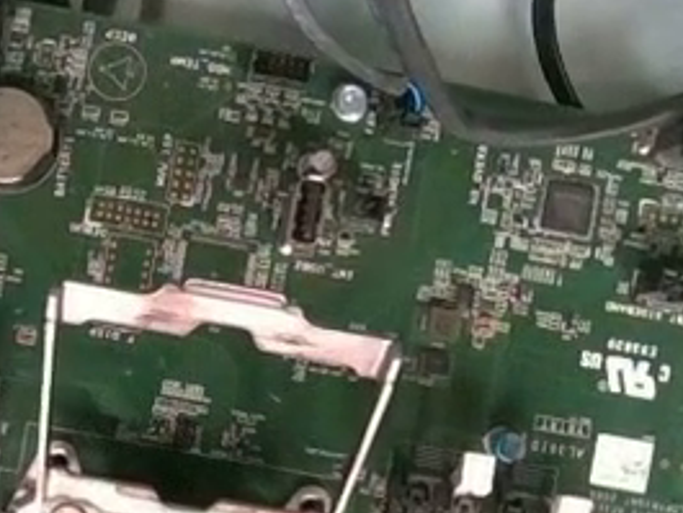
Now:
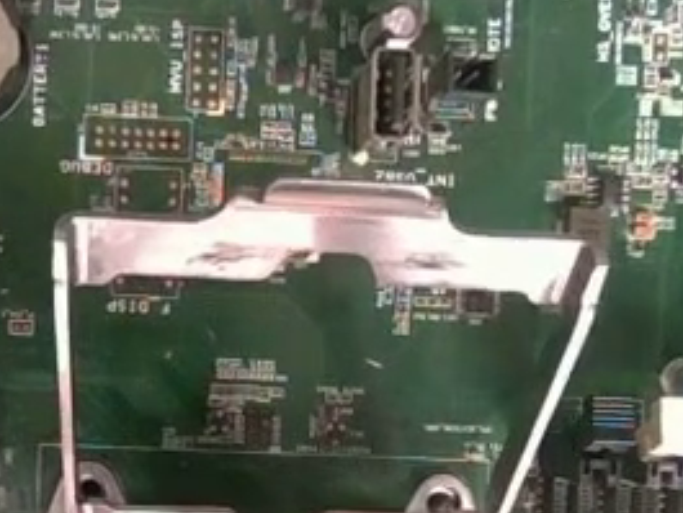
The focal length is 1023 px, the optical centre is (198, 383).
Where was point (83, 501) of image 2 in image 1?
[51, 467]
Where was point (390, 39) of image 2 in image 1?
[312, 173]
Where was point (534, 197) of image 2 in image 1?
[409, 295]
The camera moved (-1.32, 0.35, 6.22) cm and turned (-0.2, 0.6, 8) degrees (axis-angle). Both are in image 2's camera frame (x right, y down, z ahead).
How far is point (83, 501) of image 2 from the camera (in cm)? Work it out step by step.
In image 1: (51, 467)
Lens distortion: small
With the camera's turn undone = (51, 467) rotated by (0.2, -0.6, -8) degrees = (53, 484)
Parallax in x = 53 − 83 = -30 px
Pixels from centre = 53 − 198 = -145 px
Depth = (focal length × move right − pixels from centre × move ahead) ÷ parallax = (1023 × (-1.32) − (-145) × 6.22) ÷ (-30) = (-1350.36 − (-901.9)) ÷ (-30) = -448.46 ÷ (-30) = 14.9 cm
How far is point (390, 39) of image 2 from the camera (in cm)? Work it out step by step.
In image 1: (312, 173)
Lens distortion: small
With the camera's turn undone = (312, 173) rotated by (0.2, -0.6, -8) degrees = (271, 156)
Parallax in x = 271 − 390 = -119 px
Pixels from centre = 271 − 198 = 73 px
Depth = (focal length × move right − pixels from centre × move ahead) ÷ parallax = (1023 × (-1.32) − 73 × 6.22) ÷ (-119) = (-1350.36 − 454.06) ÷ (-119) = -1804.42 ÷ (-119) = 15.2 cm
